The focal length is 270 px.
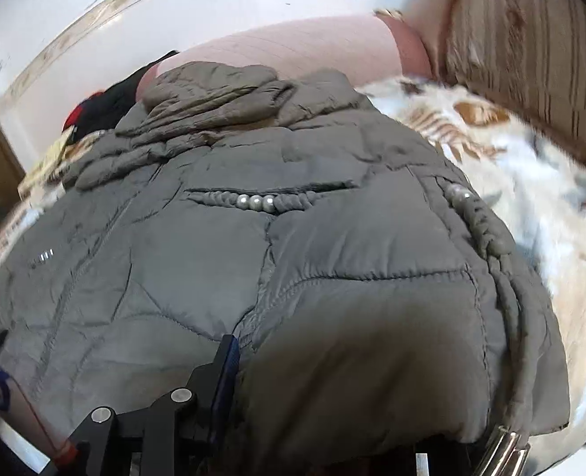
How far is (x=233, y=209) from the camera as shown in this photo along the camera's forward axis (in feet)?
0.534

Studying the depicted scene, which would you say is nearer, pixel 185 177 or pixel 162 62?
pixel 185 177

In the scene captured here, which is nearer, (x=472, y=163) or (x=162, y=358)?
(x=162, y=358)

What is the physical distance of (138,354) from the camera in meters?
0.093

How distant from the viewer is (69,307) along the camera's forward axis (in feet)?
0.387

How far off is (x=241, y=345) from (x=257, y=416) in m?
0.032

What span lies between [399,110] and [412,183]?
259mm

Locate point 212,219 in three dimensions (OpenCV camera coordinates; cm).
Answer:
(-4.8, -1.1, 15.7)

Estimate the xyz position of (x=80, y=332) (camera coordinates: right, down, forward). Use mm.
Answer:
(-111, 45, 104)

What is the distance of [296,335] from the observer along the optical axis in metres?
0.085

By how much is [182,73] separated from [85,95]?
80.1 cm

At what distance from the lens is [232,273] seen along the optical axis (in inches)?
4.78

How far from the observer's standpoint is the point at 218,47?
0.531 m

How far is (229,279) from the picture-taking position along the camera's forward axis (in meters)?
0.119

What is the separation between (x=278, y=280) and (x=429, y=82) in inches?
24.31

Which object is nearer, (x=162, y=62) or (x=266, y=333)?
(x=266, y=333)

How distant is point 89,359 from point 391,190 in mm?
170

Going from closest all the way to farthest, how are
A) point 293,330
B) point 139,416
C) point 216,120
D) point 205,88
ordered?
1. point 139,416
2. point 293,330
3. point 216,120
4. point 205,88

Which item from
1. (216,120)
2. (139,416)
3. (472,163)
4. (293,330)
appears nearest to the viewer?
(139,416)

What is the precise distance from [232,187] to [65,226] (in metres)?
0.200

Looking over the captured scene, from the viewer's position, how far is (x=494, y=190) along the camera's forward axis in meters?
0.168

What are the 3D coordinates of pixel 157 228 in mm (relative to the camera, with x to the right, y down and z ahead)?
(-86, -8, 160)

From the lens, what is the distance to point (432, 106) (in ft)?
0.940
